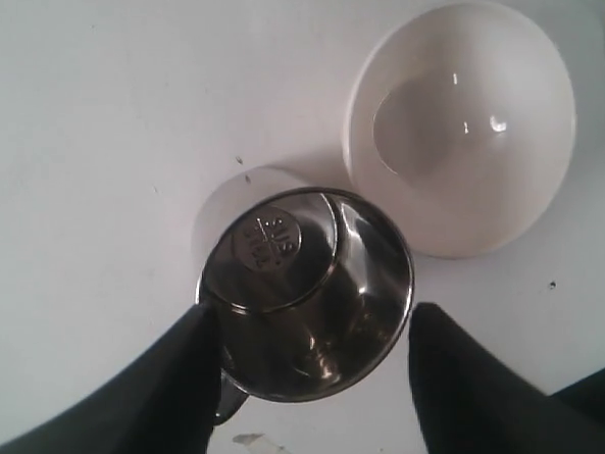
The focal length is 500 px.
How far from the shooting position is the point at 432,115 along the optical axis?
263 millimetres

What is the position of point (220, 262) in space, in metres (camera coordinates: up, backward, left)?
(-0.017, -0.248, 0.040)

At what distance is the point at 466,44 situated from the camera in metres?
0.251

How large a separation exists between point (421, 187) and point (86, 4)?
0.587 feet

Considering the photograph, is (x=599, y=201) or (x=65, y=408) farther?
(x=599, y=201)

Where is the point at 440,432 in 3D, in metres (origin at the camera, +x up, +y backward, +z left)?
(-0.039, -0.098, -0.026)

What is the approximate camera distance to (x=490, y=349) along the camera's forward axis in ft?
0.988

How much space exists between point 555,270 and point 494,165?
85 millimetres

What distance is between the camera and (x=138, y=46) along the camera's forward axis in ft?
0.732

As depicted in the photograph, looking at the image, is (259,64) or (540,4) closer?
(259,64)

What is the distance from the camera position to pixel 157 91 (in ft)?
0.749

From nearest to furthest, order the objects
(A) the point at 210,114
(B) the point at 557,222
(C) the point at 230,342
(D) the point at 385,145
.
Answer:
(C) the point at 230,342 < (A) the point at 210,114 < (D) the point at 385,145 < (B) the point at 557,222

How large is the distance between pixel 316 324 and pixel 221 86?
0.121 m

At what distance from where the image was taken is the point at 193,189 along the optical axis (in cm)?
24.0

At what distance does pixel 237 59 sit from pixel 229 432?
0.614 ft

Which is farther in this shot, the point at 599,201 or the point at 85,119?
the point at 599,201

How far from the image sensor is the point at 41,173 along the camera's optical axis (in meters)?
0.222

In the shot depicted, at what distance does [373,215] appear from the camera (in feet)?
0.641

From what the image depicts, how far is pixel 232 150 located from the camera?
0.791ft

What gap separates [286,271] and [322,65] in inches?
4.14

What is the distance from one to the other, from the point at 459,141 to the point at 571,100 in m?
0.056

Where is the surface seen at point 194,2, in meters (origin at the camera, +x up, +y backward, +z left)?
(0.102, -0.226, 0.049)

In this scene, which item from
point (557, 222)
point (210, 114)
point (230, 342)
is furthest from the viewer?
point (557, 222)
